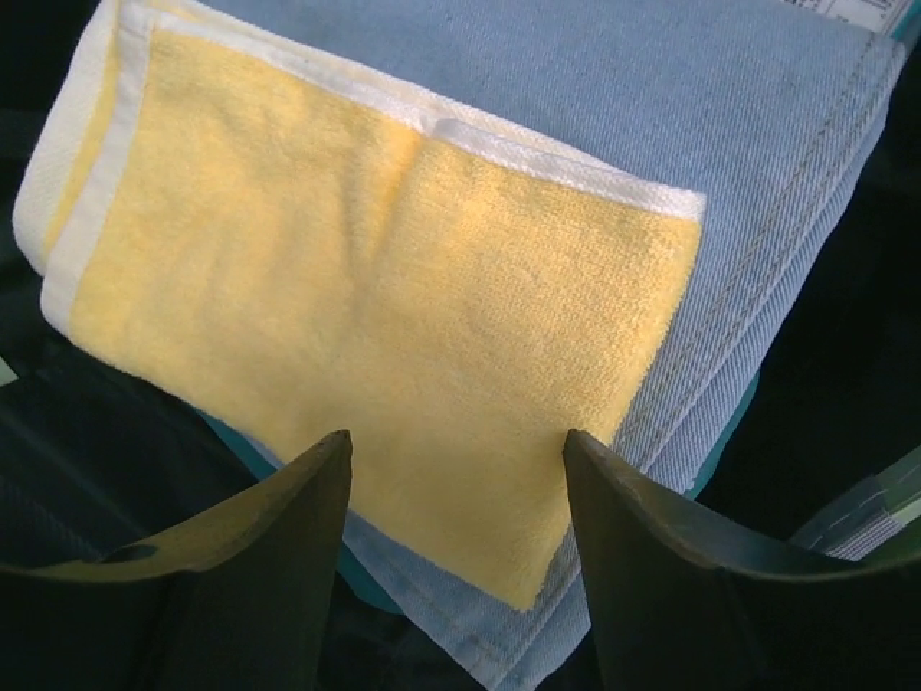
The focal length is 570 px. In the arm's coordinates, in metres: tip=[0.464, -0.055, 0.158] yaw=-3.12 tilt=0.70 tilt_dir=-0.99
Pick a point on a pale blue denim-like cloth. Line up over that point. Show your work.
Pale blue denim-like cloth: pixel (750, 104)
Spot straight below the gripper: (488, 395)
Gap right in the picture ≈ 0.060 m
Gap up in the picture ≈ 0.079 m
Picture right, in the arm's axes = (cos(yaw), sin(yaw)) = (cos(-3.12), sin(-3.12)) = (-1.000, -0.022)
Picture up, in the arm's axes = (-sin(yaw), cos(yaw)) = (0.022, -1.000)
Move = gap right × picture right + gap up × picture up = 0.060 × (-1.000, -0.022) + 0.079 × (0.022, -1.000) = (-0.058, -0.080) m
Goal = tip + move = (0.464, -0.055) + (-0.058, -0.080) = (0.406, -0.135) m
Length of the move = √((-0.058)² + (-0.080)²) = 0.099 m
Lined up to begin with (within 0.02 m)? 0.099 ≥ 0.02, so no
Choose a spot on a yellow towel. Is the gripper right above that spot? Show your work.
Yellow towel: pixel (302, 241)
Spot straight below the gripper: (488, 395)
Gap right in the picture ≈ -0.069 m
Gap up in the picture ≈ 0.042 m
Picture right, in the arm's axes = (cos(yaw), sin(yaw)) = (cos(-3.12), sin(-3.12)) = (-1.000, -0.022)
Picture up, in the arm's axes = (-sin(yaw), cos(yaw)) = (0.022, -1.000)
Move = gap right × picture right + gap up × picture up = -0.069 × (-1.000, -0.022) + 0.042 × (0.022, -1.000) = (0.070, -0.040) m
Goal = tip + move = (0.464, -0.055) + (0.070, -0.040) = (0.534, -0.095) m
Length of the move = √(0.070² + (-0.040)²) = 0.081 m
Lined up (within 0.02 m)? 0.081 ≥ 0.02, so no
